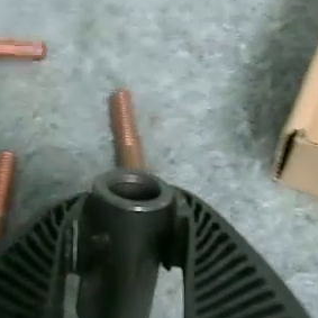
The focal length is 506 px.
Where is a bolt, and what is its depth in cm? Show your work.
Pixel: (124, 129)
Edges: (111, 133), (137, 128)
Size in the image = sqrt((137 - 111)^2 + (133 - 128)^2) = 26 px
Actual size: about 1.1 cm
Distance = focal length * actual size / size in the image = 506 * 1.1 / 26 = 21.4 cm
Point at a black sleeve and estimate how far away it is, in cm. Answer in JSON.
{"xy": [113, 259], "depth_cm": 11.5}
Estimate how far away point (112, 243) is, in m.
0.11
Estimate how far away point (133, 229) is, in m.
0.11
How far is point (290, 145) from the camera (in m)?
0.18
